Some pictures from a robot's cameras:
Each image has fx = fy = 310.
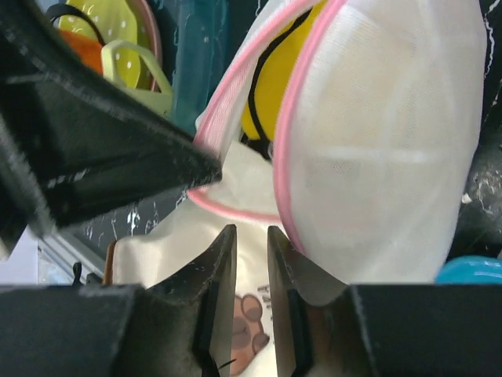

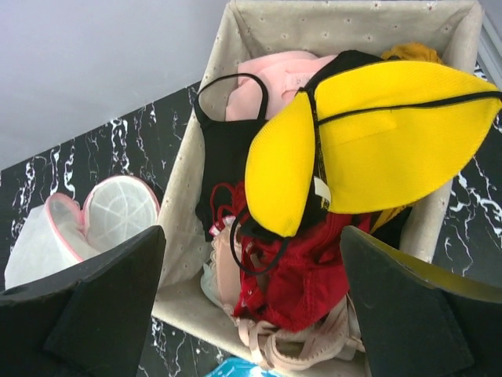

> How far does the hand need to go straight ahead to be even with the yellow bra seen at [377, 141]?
Roughly 10.9 cm ahead of the tips.
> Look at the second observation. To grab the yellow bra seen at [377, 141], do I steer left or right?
Right, as far as I can tell.
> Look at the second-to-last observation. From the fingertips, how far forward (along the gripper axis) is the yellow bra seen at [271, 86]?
Close to 15.8 cm.
